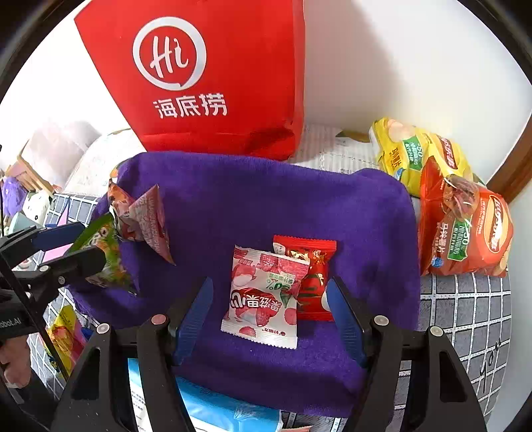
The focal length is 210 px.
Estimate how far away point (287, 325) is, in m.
0.139
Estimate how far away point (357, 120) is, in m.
0.267
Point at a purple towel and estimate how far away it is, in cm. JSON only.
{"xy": [266, 199], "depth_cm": 20.8}
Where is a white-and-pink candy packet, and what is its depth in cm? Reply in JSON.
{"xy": [263, 299], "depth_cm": 14.4}
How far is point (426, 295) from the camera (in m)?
0.155
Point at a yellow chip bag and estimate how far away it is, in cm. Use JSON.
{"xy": [409, 156], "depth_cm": 17.8}
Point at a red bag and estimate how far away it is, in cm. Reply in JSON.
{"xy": [206, 83], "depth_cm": 14.8}
